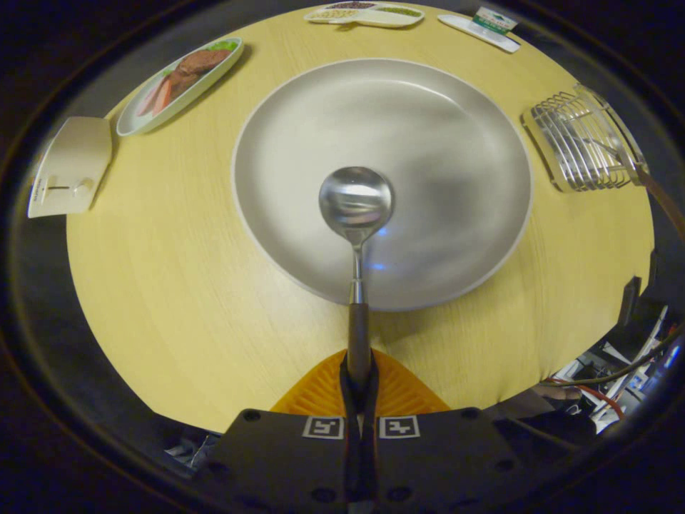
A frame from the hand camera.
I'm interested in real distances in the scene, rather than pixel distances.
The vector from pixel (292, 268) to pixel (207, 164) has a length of 13.4 cm.
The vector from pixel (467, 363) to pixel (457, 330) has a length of 4.1 cm.
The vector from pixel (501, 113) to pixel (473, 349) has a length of 21.9 cm.
